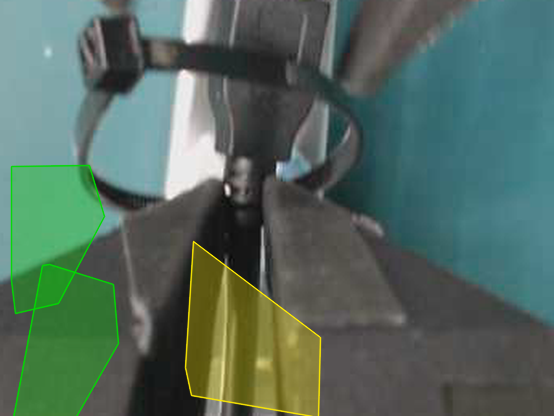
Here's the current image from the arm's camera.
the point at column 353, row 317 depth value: 3 inches
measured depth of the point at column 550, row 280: 9 inches
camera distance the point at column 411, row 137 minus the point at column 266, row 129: 3 inches
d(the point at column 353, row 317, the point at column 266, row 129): 3 inches
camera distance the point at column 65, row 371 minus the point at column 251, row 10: -3 inches
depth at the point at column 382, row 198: 9 inches
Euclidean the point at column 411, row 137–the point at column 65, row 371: 6 inches
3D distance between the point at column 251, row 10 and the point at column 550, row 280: 4 inches
